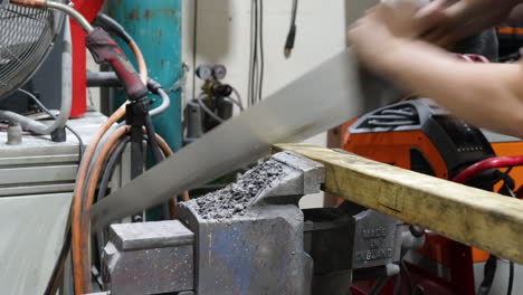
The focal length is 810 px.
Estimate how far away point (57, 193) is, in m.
1.625
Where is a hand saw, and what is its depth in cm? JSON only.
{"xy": [255, 135], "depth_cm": 125.3}
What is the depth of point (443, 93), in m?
1.035
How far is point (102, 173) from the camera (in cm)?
165.9
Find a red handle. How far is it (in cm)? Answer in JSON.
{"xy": [116, 63], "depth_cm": 165.9}
